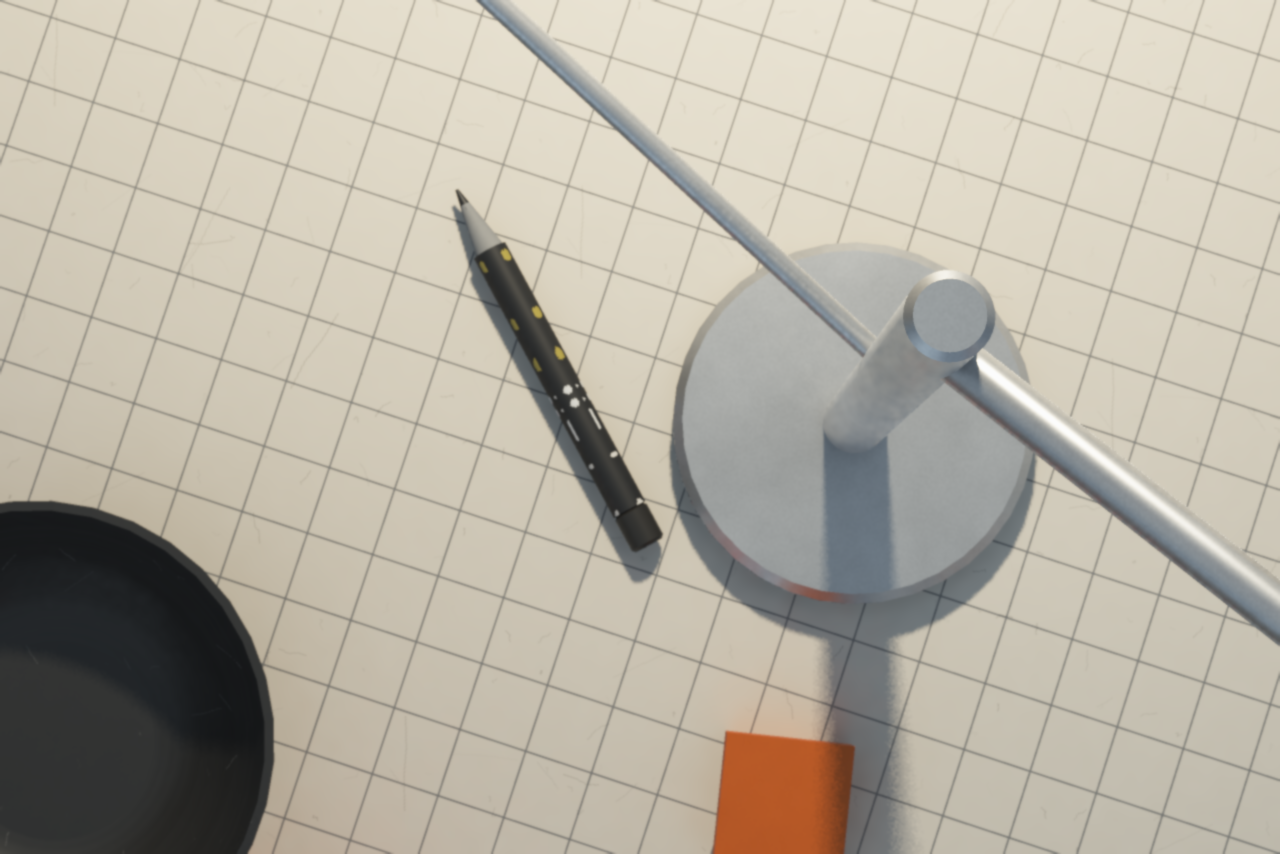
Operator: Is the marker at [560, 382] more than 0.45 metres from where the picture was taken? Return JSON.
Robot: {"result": true}
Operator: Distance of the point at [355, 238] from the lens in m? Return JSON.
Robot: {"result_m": 1.005}
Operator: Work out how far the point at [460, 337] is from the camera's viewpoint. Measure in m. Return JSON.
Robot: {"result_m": 1.002}
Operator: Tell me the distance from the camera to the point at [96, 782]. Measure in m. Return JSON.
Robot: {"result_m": 0.988}
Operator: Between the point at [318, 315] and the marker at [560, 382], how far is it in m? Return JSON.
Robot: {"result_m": 0.082}
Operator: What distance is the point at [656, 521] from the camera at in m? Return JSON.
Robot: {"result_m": 0.991}
